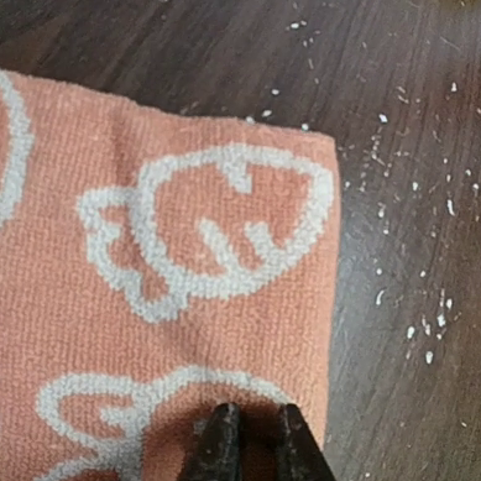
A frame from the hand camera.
- depth at the orange towel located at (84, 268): 3.5 inches
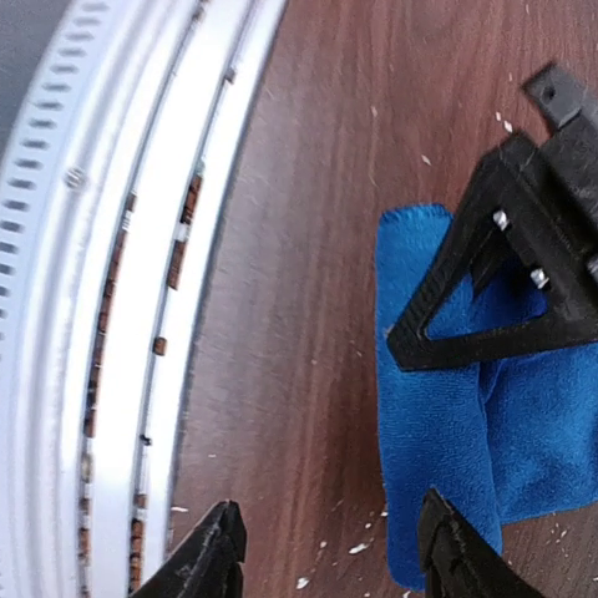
- depth at the blue towel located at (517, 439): 6.4 inches
